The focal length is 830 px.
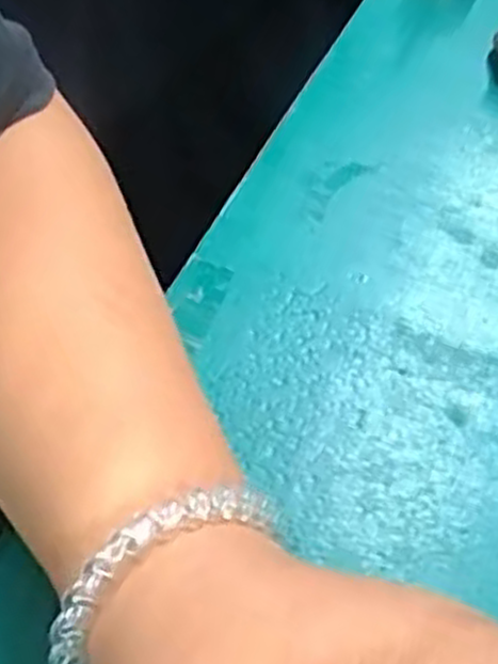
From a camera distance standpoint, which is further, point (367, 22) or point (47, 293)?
point (367, 22)

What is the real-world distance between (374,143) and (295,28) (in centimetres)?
47.4

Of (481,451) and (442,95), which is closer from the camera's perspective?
(481,451)

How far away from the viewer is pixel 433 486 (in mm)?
280

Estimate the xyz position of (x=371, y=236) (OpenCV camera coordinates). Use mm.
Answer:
(52, -40, 343)

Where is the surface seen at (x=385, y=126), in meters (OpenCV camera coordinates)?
(0.066, -0.100, 0.390)

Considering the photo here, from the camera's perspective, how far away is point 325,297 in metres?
0.325

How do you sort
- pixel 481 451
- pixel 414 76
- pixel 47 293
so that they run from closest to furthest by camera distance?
1. pixel 47 293
2. pixel 481 451
3. pixel 414 76

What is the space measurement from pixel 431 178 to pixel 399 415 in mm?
122

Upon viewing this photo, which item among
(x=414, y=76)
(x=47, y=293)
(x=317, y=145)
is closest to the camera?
(x=47, y=293)

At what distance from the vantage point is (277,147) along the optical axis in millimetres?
381

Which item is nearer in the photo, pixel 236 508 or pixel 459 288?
pixel 236 508

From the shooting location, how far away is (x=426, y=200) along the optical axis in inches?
13.99

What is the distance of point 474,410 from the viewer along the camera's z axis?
11.64 inches

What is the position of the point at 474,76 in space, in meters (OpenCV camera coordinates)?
(0.117, -0.133, 0.411)

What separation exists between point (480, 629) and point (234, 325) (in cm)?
17.6

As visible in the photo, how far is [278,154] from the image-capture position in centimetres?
37.9

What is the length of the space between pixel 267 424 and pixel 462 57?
24.6 centimetres

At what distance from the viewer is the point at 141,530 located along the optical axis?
19.7 cm

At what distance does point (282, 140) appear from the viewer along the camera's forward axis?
384mm

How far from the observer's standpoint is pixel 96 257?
0.890ft

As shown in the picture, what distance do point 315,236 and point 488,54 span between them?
6.49 inches
